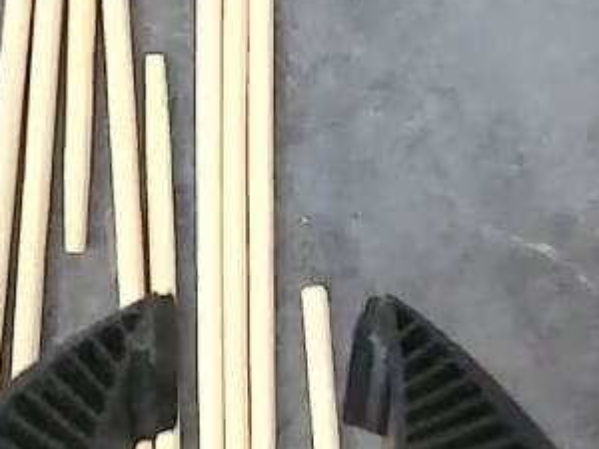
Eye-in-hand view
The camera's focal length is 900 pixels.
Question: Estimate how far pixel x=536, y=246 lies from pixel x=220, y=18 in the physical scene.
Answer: ~88 millimetres

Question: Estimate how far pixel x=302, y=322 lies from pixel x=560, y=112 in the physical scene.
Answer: ~75 millimetres

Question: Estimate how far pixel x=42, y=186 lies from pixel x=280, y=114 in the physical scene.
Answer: ~55 millimetres

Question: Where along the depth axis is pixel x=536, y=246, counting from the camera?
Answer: Roughly 207 millimetres.

